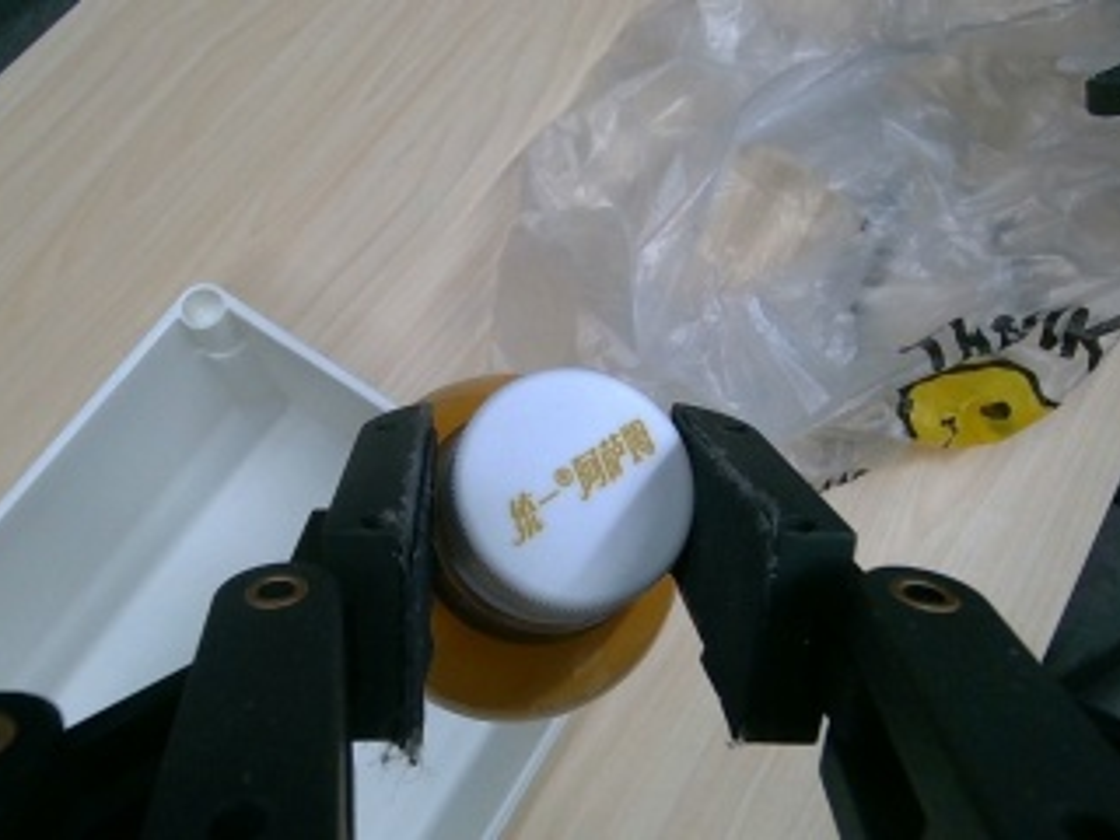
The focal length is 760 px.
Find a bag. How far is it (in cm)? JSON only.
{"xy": [887, 327], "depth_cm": 33.0}
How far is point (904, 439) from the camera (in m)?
0.315
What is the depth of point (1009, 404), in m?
0.327
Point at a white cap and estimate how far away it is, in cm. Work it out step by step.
Position in the image: (572, 474)
Opposite edges: (568, 372), (568, 628)
Apparent size = 628 - 372 = 256 px
True size: about 3.0 cm
Depth = focal length * true size / apparent size = 760 * 3.0 / 256 = 8.9 cm
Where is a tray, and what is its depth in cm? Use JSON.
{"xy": [162, 498], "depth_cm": 34.2}
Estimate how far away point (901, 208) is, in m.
0.369
